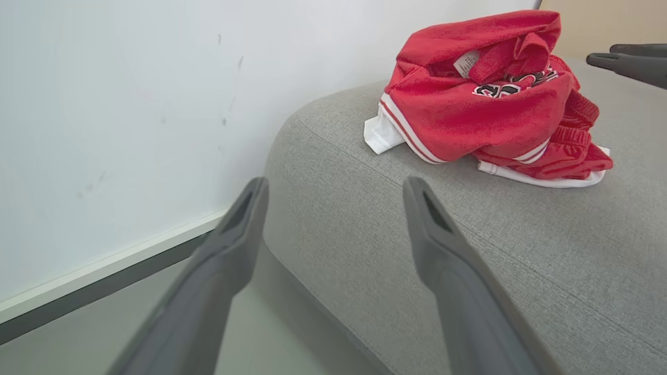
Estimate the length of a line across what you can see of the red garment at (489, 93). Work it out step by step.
Real size ≈ 15.1 cm
Edges: (477, 19), (502, 166)
Apparent size = √((502 - 477)² + (166 - 19)²) = 149 px
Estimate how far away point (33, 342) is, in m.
0.43
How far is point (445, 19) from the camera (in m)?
0.84
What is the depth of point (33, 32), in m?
0.31
